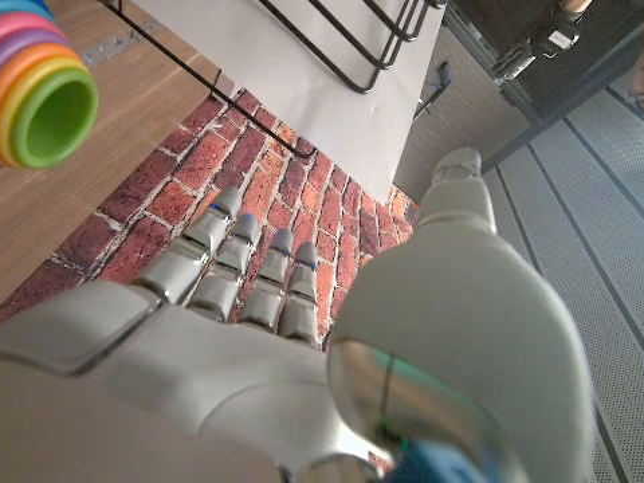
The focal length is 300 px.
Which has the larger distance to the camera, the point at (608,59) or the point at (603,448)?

The point at (608,59).

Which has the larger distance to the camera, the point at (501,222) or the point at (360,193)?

The point at (501,222).

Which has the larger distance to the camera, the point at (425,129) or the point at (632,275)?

The point at (425,129).

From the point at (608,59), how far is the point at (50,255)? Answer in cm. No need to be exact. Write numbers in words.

Two hundred forty-six centimetres.

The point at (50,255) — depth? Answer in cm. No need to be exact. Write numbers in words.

Thirty-eight centimetres.

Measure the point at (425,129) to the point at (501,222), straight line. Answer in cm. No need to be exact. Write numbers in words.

Seventy-one centimetres.

